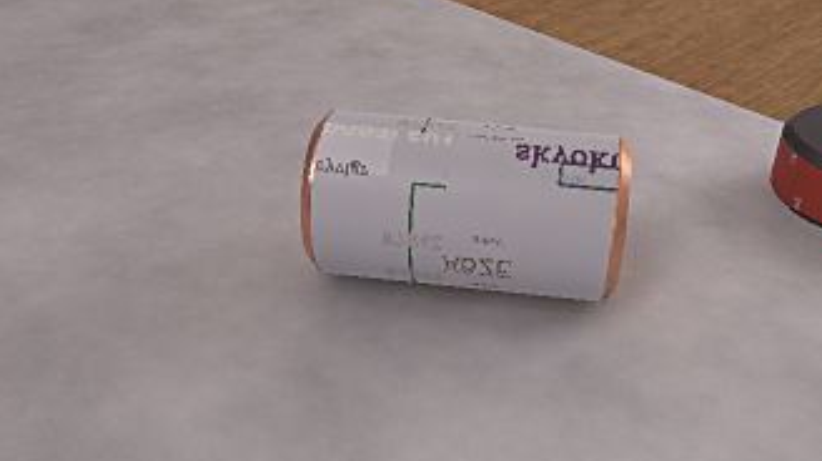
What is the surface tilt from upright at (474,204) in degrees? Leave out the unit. 32
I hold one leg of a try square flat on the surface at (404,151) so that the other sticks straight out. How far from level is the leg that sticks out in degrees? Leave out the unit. 64
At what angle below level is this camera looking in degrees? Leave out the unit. 32
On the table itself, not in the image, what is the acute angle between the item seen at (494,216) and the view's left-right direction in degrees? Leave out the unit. 10
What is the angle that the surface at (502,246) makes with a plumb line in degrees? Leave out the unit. 5
